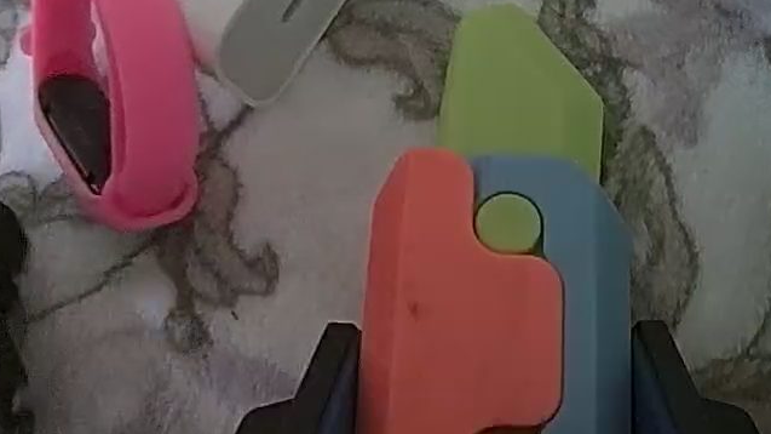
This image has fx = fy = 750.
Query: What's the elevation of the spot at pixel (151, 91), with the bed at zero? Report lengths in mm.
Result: about 35 mm
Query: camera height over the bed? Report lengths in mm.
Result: about 136 mm
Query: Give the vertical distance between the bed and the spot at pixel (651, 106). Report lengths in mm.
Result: about 0 mm
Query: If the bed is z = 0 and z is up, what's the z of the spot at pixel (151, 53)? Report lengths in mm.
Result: about 36 mm
